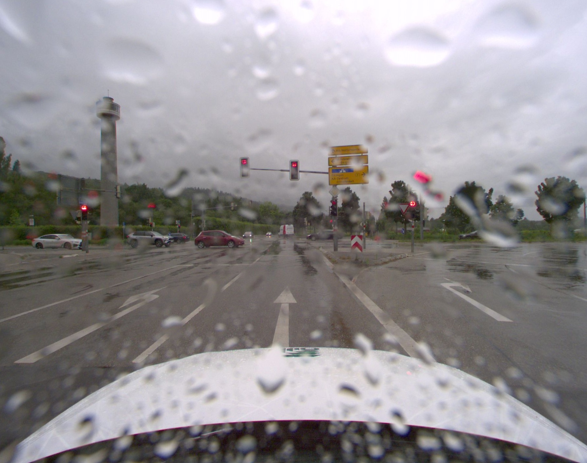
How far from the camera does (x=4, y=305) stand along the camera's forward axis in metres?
6.62

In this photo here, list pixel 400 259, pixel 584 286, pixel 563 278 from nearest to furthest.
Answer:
pixel 584 286
pixel 563 278
pixel 400 259

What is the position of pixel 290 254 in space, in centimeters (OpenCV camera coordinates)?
(-19, 129, 1796)

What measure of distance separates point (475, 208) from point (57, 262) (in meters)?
51.8

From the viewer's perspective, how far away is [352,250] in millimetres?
14029

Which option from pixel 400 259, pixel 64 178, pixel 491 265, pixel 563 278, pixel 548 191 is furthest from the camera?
pixel 548 191

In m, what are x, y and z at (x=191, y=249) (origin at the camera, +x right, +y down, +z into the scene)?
(-8.03, 1.40, 24.79)

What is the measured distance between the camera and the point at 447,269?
1185cm

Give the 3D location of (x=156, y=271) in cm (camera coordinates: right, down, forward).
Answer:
(-499, 144, 1146)

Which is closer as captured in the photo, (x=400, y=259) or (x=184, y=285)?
(x=184, y=285)

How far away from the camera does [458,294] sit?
7.45m

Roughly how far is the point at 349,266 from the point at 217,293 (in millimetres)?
7685

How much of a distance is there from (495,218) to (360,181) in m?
55.7

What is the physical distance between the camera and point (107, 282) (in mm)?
9458

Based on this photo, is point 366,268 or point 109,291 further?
point 366,268

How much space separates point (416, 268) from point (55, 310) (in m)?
11.6

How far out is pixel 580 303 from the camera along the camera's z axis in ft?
22.2

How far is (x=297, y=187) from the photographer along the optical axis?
21439 mm

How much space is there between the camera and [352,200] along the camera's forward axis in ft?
192

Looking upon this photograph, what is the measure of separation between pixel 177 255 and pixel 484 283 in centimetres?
1608

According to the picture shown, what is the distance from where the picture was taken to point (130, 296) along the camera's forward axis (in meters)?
7.30

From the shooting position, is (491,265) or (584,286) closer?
(584,286)

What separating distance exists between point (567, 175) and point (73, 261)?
2379 inches
